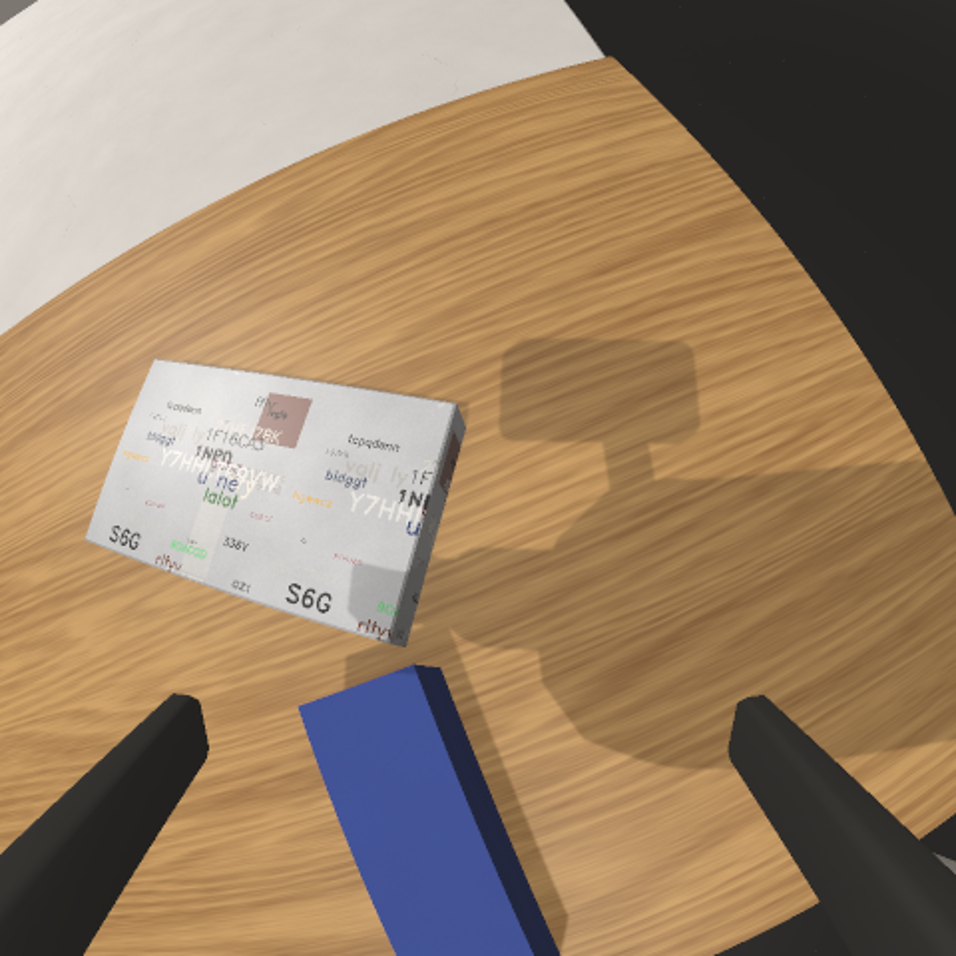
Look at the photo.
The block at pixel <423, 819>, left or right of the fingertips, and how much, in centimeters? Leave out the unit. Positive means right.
-1.2
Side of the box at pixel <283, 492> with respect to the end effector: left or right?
left
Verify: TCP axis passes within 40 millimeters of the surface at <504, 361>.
no
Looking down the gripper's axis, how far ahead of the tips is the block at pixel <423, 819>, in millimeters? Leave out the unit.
43
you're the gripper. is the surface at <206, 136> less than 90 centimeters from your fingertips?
yes
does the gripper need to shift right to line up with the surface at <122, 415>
no
